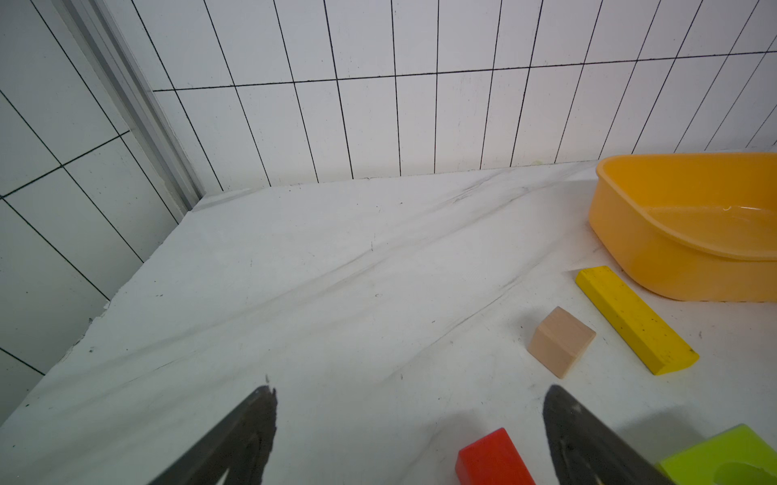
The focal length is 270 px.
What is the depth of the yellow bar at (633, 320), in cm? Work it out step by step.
True span: about 3.2 cm
Endpoints: (620, 334), (648, 306)
Span in pixels = sqrt((648 - 620)^2 + (334 - 306)^2) = 40 px
Distance from the camera = focal length * true span / span in pixels = 270 * 3.2 / 40 = 21.6 cm
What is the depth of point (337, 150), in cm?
41.5
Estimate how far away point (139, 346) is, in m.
0.226
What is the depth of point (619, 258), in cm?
26.5
